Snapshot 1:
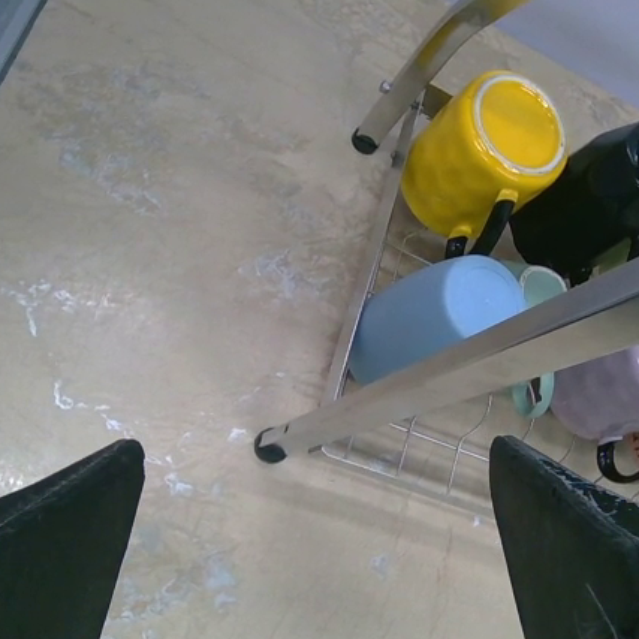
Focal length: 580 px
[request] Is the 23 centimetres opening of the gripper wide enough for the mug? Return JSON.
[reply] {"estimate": true}
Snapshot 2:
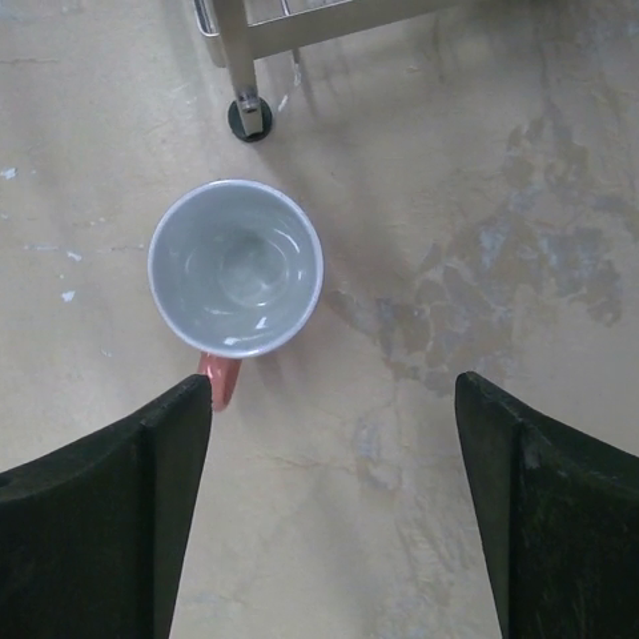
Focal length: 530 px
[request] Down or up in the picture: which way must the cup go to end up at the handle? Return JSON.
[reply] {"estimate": "down"}
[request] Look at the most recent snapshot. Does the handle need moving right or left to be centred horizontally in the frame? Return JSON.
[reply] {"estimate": "right"}
